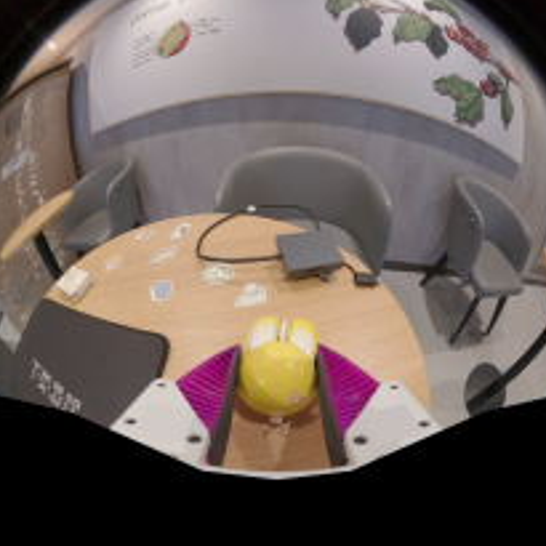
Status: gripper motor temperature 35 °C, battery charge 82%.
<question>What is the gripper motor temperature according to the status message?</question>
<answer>The gripper motor temperature is 35 °C.</answer>
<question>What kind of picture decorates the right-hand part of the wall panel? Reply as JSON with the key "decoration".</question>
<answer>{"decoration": "a branch with green leaves and red berries"}</answer>
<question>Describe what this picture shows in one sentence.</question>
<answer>A gripper holds a yellow and white computer mouse over a round wooden table with stickers, a dark device with a cable and a black case-like item, with grey chairs and a plant-illustrated wall behind.</answer>
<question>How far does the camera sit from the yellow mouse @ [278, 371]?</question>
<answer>125 mm</answer>
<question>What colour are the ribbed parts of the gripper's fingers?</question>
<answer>Magenta purple</answer>
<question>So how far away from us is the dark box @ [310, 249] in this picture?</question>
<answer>272 mm</answer>
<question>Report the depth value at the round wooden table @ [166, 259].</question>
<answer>315 mm</answer>
